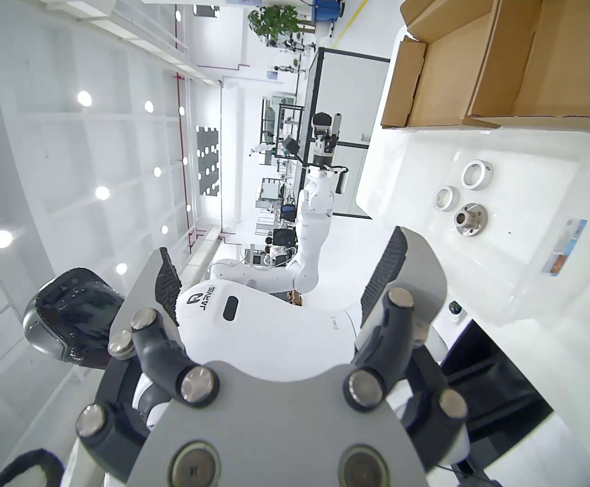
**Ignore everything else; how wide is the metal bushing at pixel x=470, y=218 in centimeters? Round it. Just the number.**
5

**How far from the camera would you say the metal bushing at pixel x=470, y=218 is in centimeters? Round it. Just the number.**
34

